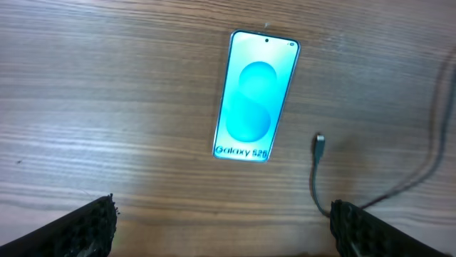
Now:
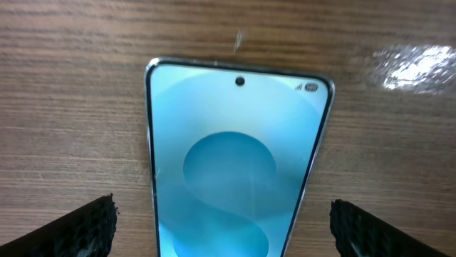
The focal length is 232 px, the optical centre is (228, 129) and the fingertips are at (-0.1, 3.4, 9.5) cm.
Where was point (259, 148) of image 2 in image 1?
[270, 70]
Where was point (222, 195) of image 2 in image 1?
[252, 94]
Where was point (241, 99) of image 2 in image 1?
[266, 48]
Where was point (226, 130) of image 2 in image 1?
[259, 60]
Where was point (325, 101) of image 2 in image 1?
[296, 51]
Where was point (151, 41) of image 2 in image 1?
[233, 22]
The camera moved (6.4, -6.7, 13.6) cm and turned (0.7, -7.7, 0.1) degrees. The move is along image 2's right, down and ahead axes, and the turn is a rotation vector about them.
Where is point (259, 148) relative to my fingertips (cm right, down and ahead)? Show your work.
Same point in image 1: (270, 70)
Lens distortion: small
Without the rotation = (270, 70) rotated by (-0.7, 7.7, -0.1) degrees = (303, 71)
Shift in y = 71 − 148 = -77 px
Pixels from centre = 71 − 129 = -58 px
Depth = (focal length × move down − pixels from centre × move ahead) ÷ shift = (232 × (-6.7) − (-58) × 13.6) ÷ (-77) = (-1554.4 − (-788.8)) ÷ (-77) = -765.6 ÷ (-77) = 9.9 cm
Right of the camera = (x − centre x) × depth ÷ focal length = (259 − 228) × 9.9 ÷ 232 = 1.3 cm
Down from the camera = (y − centre y) × depth ÷ focal length = (148 − 129) × 9.9 ÷ 232 = 0.8 cm
From the fingertips = (right, down, depth) − fingertips = (1.3, 0.8, 9.9) − (-0.1, 3.4, 9.5) = (1.4, -2.6, 0.4) cm
Would the fingertips close on that exact spot? no
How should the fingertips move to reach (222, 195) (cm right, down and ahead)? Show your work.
Same point in image 1: (252, 94)
Lens distortion: small
Without the rotation = (252, 94) rotated by (-0.7, 7.7, -0.1) degrees = (284, 96)
Shift in y = 96 − 195 = -99 px
Pixels from centre = 96 − 129 = -33 px
Depth = (focal length × move down − pixels from centre × move ahead) ÷ shift = (232 × (-6.7) − (-33) × 13.6) ÷ (-99) = (-1554.4 − (-448.8)) ÷ (-99) = -1105.6 ÷ (-99) = 11.2 cm
Right of the camera = (x − centre x) × depth ÷ focal length = (222 − 228) × 11.2 ÷ 232 = -0.3 cm
Down from the camera = (y − centre y) × depth ÷ focal length = (195 − 129) × 11.2 ÷ 232 = 3.2 cm
From the fingertips = (right, down, depth) − fingertips = (-0.3, 3.2, 11.2) − (-0.1, 3.4, 9.5) = (-0.2, -0.2, 1.7) cm
Would the fingertips close on that exact spot? maybe
